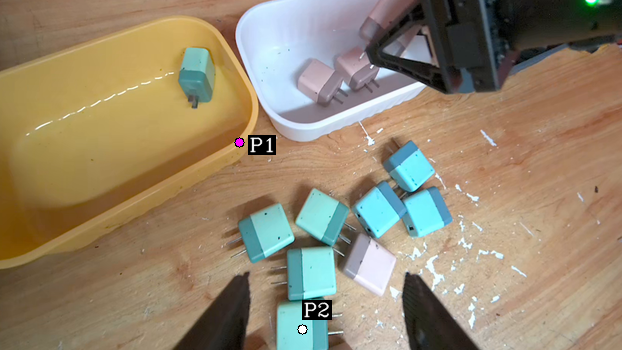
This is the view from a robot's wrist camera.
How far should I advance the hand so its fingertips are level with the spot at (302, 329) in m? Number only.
0.069
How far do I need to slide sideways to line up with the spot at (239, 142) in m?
left by 0.078
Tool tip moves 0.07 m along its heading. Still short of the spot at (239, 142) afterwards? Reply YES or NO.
YES
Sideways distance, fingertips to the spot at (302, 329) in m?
left by 0.019
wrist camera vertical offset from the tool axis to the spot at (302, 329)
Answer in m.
down by 0.152
